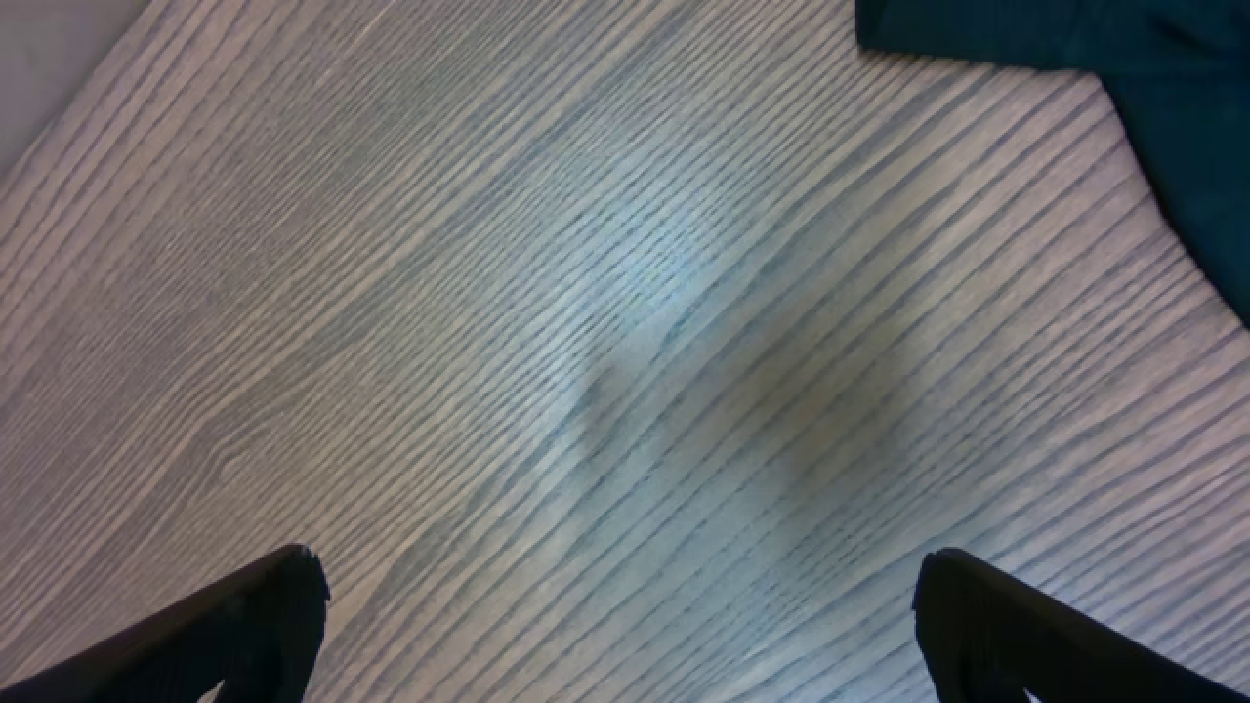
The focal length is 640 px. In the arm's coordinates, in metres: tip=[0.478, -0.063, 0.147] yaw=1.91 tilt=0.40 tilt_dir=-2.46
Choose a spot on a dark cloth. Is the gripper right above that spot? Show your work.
Dark cloth: pixel (1165, 47)
Where the gripper would land: (677, 417)
Offset right in the image ~ 0.160 m
Offset up in the image ~ 0.129 m
Image right, in the arm's axes = (cos(yaw), sin(yaw)) = (cos(1.91), sin(1.91)) = (-0.333, 0.943)
Image up, in the arm's axes = (-sin(yaw), cos(yaw)) = (-0.943, -0.333)
Move = offset right * image right + offset up * image up = 0.160 * (-0.333, 0.943) + 0.129 * (-0.943, -0.333) = (-0.175, 0.108) m
Goal = tip + move = (0.478, -0.063) + (-0.175, 0.108) = (0.303, 0.045) m
Length of the move = sqrt((-0.175)**2 + 0.108**2) = 0.206 m
Lined up (within 0.02 m)? 0.206 >= 0.02, so no
